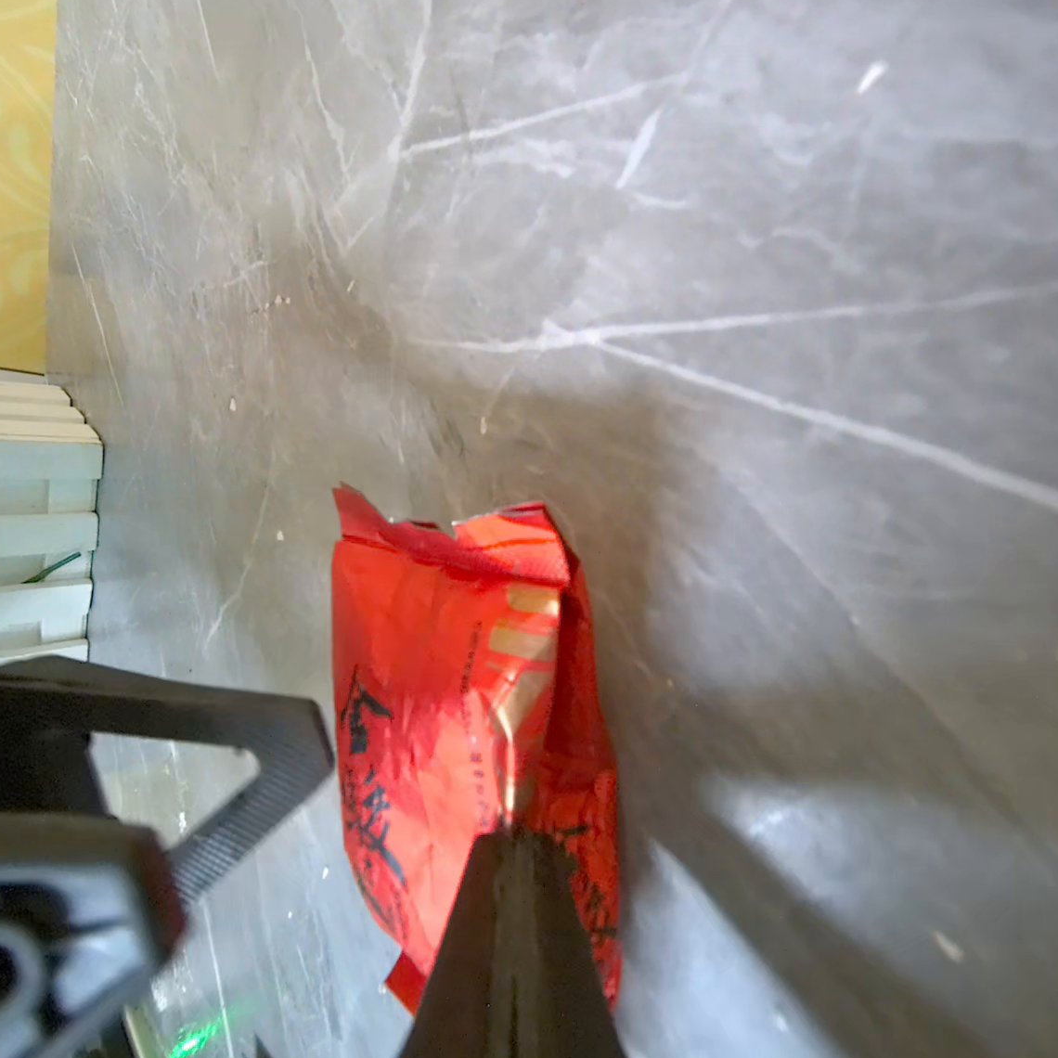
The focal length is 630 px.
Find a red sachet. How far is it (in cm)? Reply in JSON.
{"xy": [473, 741], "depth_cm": 9.7}
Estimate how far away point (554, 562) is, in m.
0.106
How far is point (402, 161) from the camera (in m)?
0.148
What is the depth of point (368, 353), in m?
0.158
